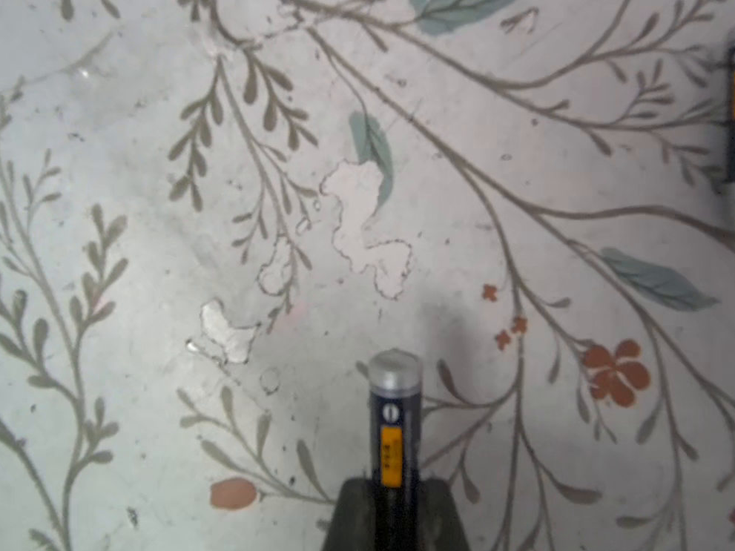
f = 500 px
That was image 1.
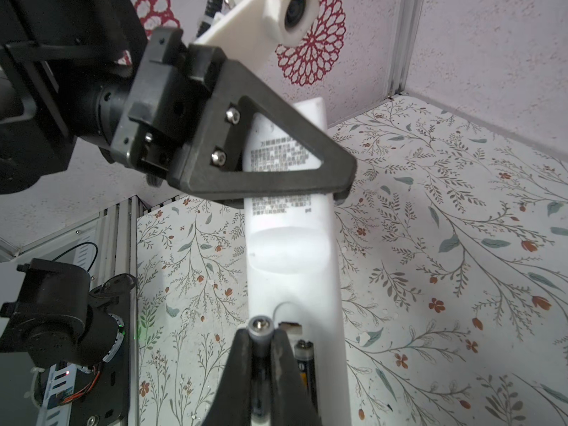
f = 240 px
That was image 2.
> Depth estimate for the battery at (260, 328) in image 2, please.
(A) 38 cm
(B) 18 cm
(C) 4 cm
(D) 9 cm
(D) 9 cm
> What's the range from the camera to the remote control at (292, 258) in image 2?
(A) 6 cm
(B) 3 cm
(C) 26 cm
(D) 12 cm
(D) 12 cm
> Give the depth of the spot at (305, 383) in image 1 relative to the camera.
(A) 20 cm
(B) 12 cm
(B) 12 cm
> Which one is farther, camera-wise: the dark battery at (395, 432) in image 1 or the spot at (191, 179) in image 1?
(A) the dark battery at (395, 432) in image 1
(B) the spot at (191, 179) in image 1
(B) the spot at (191, 179) in image 1
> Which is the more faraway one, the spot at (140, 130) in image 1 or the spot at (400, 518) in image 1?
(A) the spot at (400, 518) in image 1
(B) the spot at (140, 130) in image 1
(B) the spot at (140, 130) in image 1
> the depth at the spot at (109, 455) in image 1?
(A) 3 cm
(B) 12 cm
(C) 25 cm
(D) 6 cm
(B) 12 cm
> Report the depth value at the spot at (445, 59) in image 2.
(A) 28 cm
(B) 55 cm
(B) 55 cm
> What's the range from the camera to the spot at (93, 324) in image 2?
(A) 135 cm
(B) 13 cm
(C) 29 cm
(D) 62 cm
(C) 29 cm
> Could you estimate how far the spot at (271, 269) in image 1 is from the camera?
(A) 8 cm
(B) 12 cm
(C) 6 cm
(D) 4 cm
(B) 12 cm
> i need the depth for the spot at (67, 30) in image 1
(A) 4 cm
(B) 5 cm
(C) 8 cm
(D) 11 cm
(D) 11 cm
